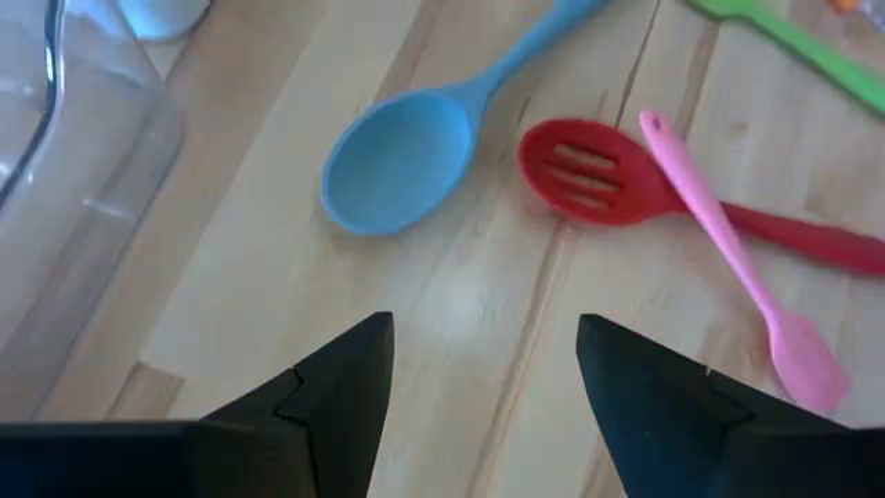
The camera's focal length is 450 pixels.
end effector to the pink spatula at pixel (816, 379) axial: 118 millimetres
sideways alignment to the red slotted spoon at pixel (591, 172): right by 67 millimetres
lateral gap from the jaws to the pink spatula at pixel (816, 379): right by 201 millimetres
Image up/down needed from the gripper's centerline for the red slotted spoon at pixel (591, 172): up
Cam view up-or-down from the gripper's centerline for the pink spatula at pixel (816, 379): down
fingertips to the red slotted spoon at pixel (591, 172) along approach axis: 144 millimetres
